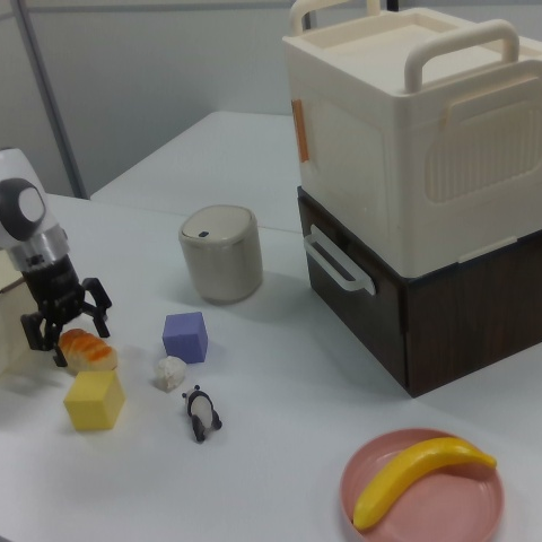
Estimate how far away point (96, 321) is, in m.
1.17
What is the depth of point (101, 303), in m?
1.17
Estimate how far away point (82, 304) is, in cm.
112.4
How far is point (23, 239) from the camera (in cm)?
96.2
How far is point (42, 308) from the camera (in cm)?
108.3
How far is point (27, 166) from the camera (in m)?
1.03
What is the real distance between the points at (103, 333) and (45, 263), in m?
0.17
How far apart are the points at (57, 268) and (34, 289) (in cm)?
5.0
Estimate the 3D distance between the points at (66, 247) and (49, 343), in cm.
15.5
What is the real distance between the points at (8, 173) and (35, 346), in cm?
27.6
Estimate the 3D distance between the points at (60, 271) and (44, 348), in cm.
12.3
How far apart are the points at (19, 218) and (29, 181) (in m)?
0.10
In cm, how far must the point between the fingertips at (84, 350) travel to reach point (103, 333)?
4.4
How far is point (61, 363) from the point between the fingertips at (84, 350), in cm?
5.1
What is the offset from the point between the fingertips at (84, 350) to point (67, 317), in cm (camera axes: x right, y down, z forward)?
-1.6, -5.7, -3.9
